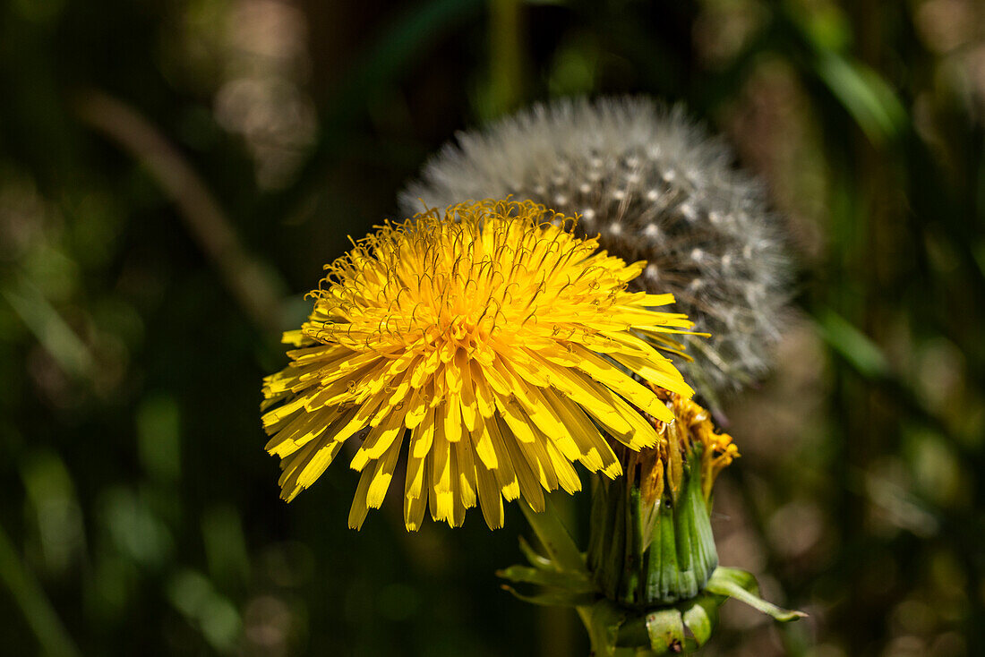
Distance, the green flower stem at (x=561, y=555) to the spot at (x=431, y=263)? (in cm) 3.0 centimetres
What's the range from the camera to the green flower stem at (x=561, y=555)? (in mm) 96 millimetres
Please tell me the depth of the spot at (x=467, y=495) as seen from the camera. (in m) 0.085 metres
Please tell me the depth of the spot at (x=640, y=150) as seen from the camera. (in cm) 12.7 centimetres
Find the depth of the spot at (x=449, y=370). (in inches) 3.5 inches
